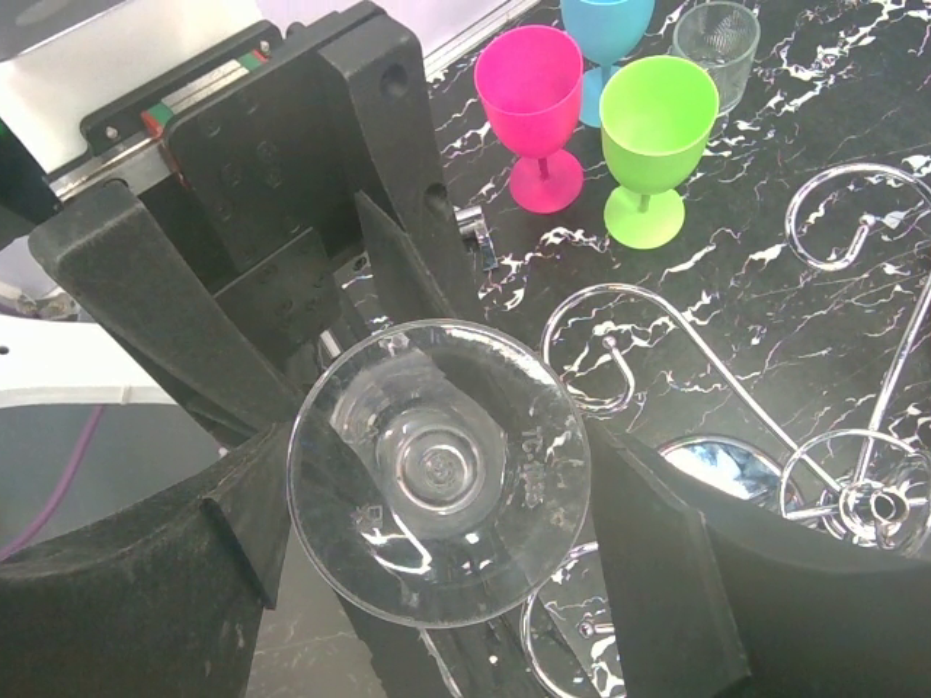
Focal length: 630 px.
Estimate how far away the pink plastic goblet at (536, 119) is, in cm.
50.3
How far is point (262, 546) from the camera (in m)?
0.117
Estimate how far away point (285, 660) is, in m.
0.562
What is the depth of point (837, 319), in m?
0.543
